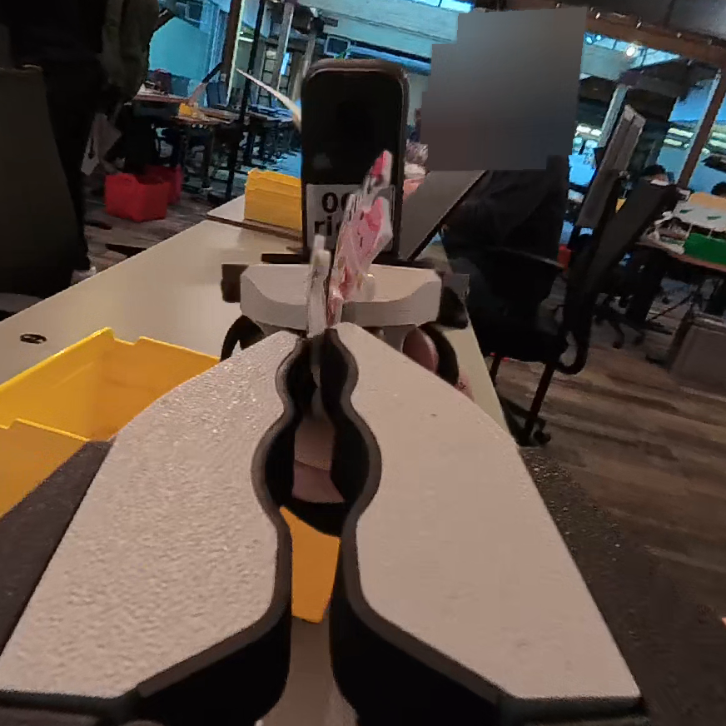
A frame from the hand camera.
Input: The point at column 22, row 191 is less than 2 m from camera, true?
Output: yes
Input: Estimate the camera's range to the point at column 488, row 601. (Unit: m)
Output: approximately 0.074 m
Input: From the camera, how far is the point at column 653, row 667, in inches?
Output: approximately 2.7 in
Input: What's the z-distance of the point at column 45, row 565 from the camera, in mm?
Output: approximately 73 mm
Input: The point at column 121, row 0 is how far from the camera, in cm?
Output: approximately 218.9 cm
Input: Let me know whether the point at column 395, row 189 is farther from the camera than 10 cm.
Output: yes
